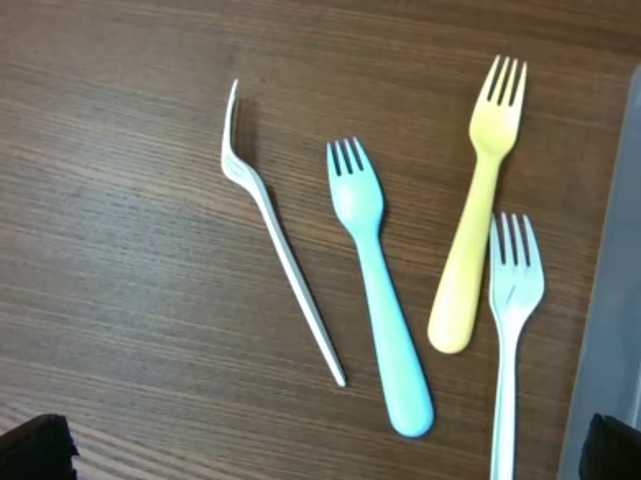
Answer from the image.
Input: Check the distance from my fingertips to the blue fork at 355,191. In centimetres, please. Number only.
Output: 19.1
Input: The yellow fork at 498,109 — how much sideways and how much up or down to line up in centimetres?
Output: right by 9.1 and up by 1.6
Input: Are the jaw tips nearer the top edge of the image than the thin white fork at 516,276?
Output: no
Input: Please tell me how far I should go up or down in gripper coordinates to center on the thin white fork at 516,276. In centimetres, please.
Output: down by 5.5
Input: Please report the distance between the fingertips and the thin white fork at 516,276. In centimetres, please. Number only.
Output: 19.5
